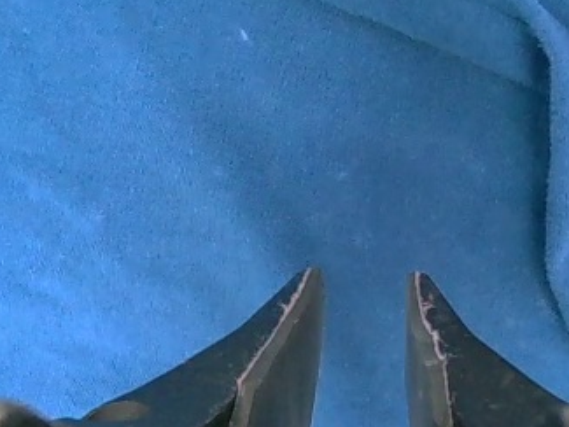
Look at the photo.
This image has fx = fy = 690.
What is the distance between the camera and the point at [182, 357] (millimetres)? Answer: 219 mm.
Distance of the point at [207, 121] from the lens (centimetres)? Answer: 19.4 cm.
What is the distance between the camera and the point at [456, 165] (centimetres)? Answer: 17.9 cm.
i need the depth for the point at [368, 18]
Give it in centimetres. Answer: 17.1 cm.
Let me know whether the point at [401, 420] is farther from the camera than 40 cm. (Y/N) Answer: N.
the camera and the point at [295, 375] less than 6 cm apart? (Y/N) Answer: N.
